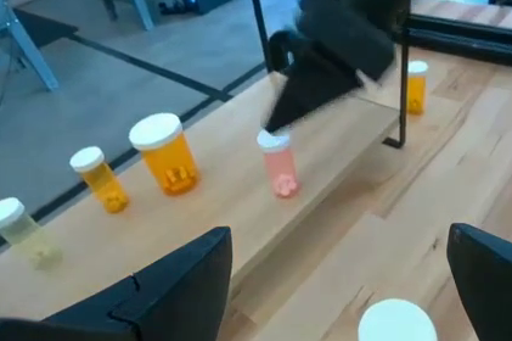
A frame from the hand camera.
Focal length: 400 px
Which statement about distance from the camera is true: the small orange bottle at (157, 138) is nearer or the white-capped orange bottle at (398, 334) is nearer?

The white-capped orange bottle is nearer

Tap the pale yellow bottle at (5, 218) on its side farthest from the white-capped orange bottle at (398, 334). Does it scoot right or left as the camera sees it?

Right

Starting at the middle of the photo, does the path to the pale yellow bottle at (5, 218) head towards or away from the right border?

Away from

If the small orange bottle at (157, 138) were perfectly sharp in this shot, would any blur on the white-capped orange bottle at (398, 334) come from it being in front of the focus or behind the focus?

In front of the focus

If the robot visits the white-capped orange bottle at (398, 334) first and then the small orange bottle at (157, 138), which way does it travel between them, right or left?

Left

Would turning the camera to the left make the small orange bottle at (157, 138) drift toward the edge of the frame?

No

